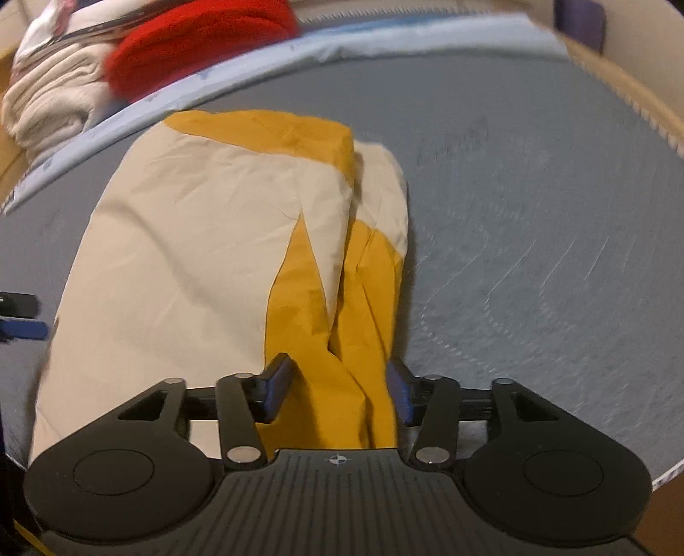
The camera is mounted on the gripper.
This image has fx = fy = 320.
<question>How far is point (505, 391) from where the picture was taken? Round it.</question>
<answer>8 centimeters.</answer>
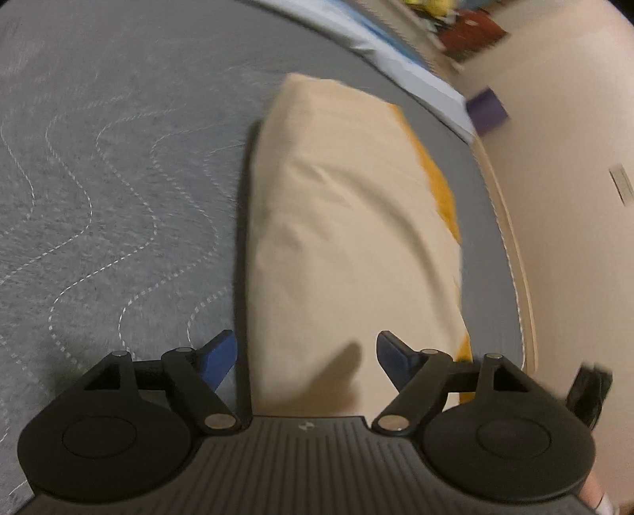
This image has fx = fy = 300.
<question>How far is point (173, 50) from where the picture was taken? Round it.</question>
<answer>25 centimeters.</answer>
